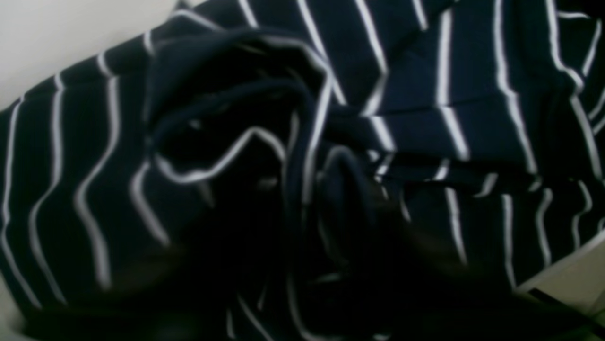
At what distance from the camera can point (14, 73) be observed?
0.14 metres

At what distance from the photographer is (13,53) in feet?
0.45
